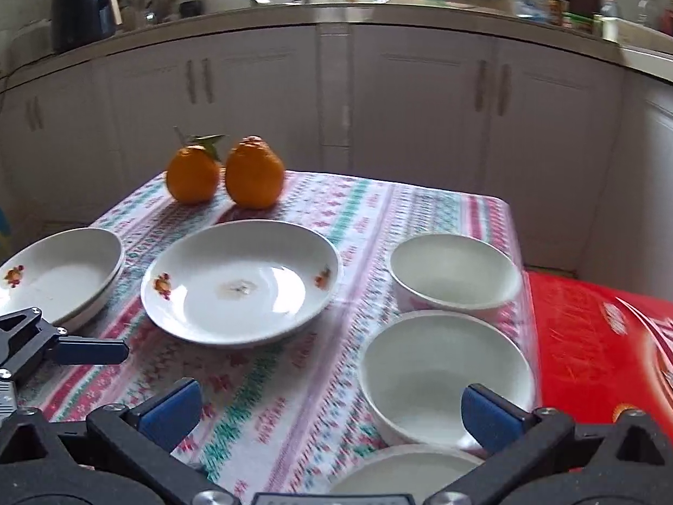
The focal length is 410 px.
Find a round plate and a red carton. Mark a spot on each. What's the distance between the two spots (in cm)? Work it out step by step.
Round plate: at (242, 282), depth: about 38.8 cm
Red carton: at (613, 351), depth: about 31.7 cm
Gap across the image: about 36.2 cm
Depth gap = 38.8 - 31.7 = 7.1 cm
Total distance = sqrt(gap across the image^2 + depth gap^2) = sqrt(36.2^2 + 7.1^2) = 36.9 cm
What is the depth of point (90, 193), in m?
1.395
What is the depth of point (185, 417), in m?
0.117
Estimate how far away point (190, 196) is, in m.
0.515
